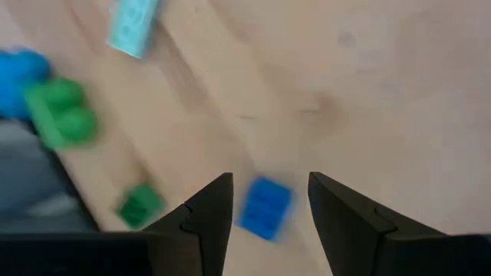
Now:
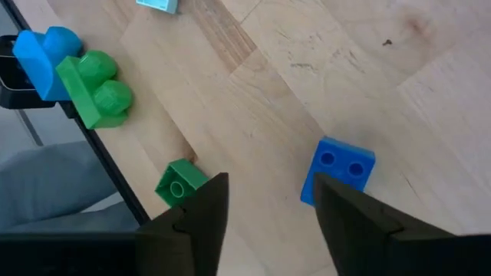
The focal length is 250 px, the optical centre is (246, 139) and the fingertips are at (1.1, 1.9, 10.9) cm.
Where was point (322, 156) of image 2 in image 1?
[257, 189]
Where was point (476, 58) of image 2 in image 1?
[363, 132]
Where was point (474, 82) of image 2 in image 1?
[361, 149]
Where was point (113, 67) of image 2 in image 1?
[79, 95]
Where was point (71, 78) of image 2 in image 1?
[37, 102]
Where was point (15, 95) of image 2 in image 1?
out of view
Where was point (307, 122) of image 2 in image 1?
[246, 161]
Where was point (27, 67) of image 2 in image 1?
out of view
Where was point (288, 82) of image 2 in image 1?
[234, 128]
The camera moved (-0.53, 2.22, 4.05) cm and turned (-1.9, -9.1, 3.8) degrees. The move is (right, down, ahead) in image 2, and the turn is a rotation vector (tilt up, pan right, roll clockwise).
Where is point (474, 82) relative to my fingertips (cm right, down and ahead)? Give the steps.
In image 1: (361, 149)
Lens distortion: small
Without the rotation = (361, 149) rotated by (1.9, 9.1, -3.8) degrees = (413, 131)
Disparity in x = 413 - 474 = -61 px
Pixels from centre = 413 - 246 = 167 px
Depth = (focal length * move right - pixels from centre * move ahead) / disparity = (250 * (-0.53) - 167 * 4.05) / (-61) = (-132.5 - 676.35) / (-61) = -808.85 / (-61) = 13.3 cm
Right of the camera ≈ 12.3 cm
Down from the camera ≈ -3.1 cm
From the fingertips = (right, down, depth) - fingertips = (12.3, -3.1, 13.3) - (1.1, 1.9, 10.9) = (11.2, -5.0, 2.4) cm
Between the fingers? no
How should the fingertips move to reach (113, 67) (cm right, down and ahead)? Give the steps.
In image 1: (79, 95)
Lens distortion: small
Without the rotation = (79, 95) rotated by (1.9, 9.1, -3.8) degrees = (128, 100)
Disparity in y = 100 - 67 = 33 px
Pixels from centre = 100 - 139 = -39 px
Depth = (focal length * move down - pixels from centre * move ahead) / disparity = (250 * 2.22 - (-39) * 4.05) / 33 = (555 - (-157.95)) / 33 = 712.95 / 33 = 21.6 cm
Right of the camera ≈ -11.6 cm
Down from the camera ≈ -6.4 cm
From the fingertips = (right, down, depth) - fingertips = (-11.6, -6.4, 21.6) - (1.1, 1.9, 10.9) = (-12.7, -8.3, 10.7) cm
Between the fingers? no
